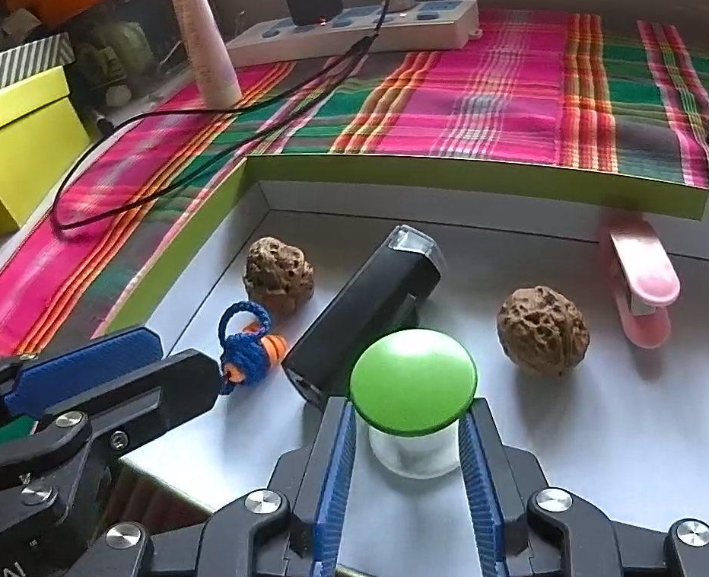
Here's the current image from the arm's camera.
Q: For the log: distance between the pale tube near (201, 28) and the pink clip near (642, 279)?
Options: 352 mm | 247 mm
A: 352 mm
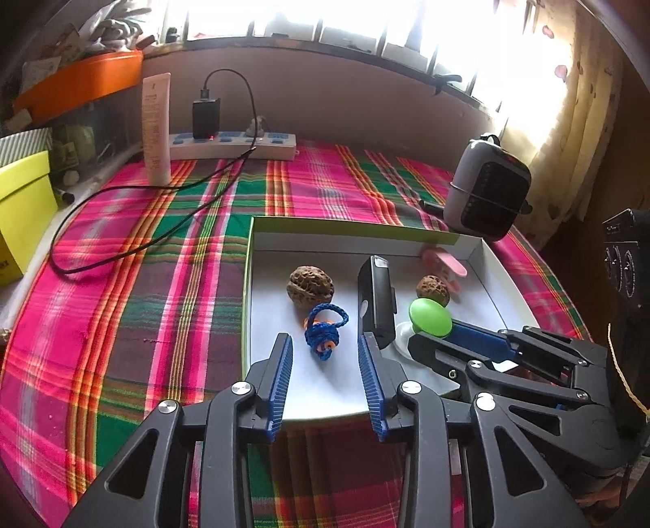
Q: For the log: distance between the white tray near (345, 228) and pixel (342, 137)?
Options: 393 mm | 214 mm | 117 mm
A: 393 mm
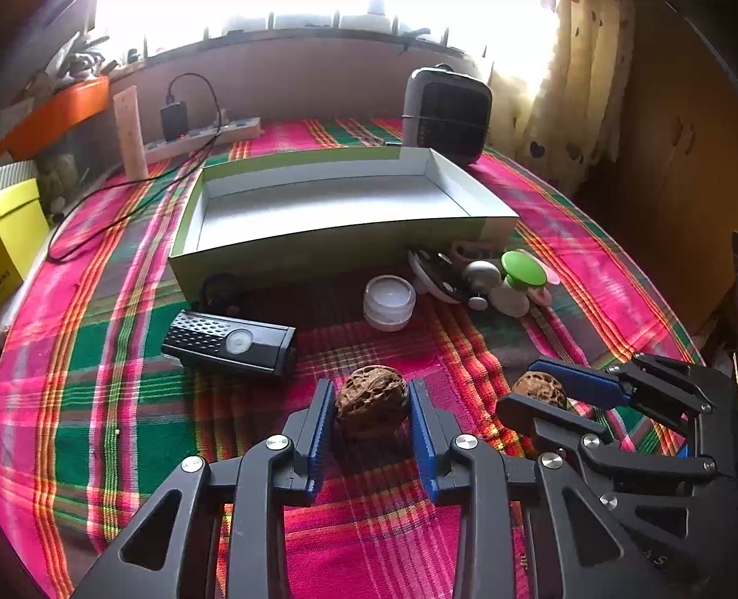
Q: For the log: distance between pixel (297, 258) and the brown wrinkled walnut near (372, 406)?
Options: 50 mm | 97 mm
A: 97 mm
